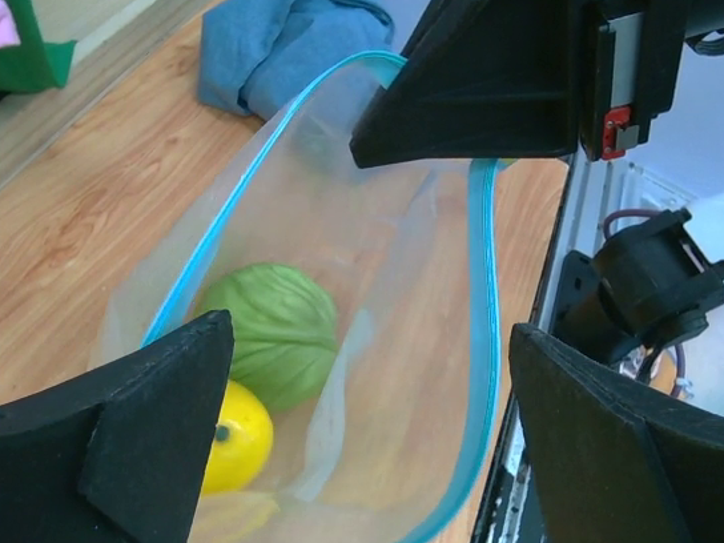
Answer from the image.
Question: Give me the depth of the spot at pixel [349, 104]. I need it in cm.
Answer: Maybe 20.0 centimetres.

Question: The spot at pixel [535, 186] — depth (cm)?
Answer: Depth: 58.4 centimetres.

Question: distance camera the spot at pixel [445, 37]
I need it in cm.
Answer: Roughly 15.6 centimetres from the viewpoint.

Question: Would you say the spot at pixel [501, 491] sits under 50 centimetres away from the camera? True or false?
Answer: true

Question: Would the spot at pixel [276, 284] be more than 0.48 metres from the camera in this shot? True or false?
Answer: false

